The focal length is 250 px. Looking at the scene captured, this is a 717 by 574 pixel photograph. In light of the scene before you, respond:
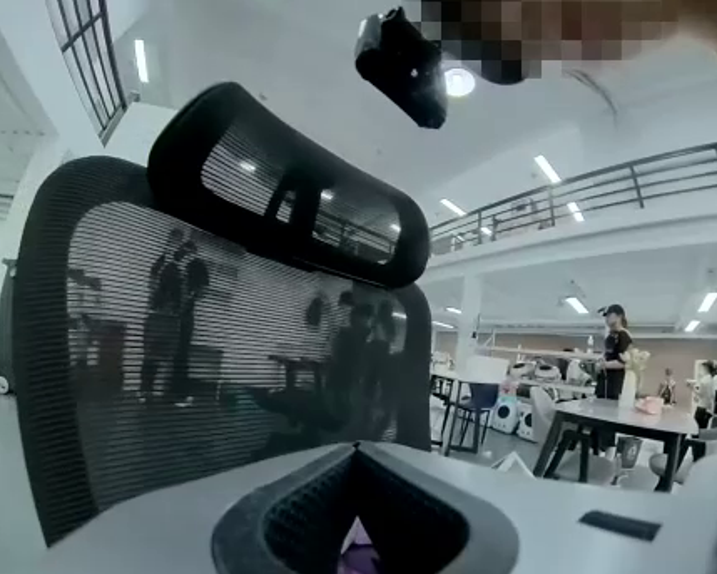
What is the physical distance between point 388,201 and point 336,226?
0.091 metres

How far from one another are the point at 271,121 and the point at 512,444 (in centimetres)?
321.5

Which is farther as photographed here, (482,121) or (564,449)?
(482,121)

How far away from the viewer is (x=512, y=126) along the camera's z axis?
4013 millimetres

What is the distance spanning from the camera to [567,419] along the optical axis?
2.352 feet

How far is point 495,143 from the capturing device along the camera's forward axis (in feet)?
14.698

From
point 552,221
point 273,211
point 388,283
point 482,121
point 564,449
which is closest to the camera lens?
point 273,211

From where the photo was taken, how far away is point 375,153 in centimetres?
610.5

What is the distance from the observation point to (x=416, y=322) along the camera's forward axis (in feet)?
1.301

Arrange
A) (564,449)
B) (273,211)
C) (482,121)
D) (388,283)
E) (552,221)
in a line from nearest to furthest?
(273,211) → (388,283) → (564,449) → (552,221) → (482,121)

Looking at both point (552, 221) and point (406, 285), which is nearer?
point (406, 285)

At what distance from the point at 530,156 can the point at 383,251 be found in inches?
249.61

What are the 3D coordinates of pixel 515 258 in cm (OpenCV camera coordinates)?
(222.1, -45.6, 328.3)

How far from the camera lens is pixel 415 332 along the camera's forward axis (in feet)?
1.280

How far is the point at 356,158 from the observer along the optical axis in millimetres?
6386

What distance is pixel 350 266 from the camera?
1.074ft

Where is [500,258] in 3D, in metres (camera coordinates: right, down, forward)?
(2.103, -0.468, 3.500)

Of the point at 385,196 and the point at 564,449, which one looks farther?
the point at 564,449

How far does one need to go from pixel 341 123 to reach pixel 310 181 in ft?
20.986

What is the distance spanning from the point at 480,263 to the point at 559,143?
11.039 ft

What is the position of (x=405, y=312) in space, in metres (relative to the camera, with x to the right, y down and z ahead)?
(0.074, 0.038, 0.390)

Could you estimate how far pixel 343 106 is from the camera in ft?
16.596

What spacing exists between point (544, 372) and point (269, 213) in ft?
11.896
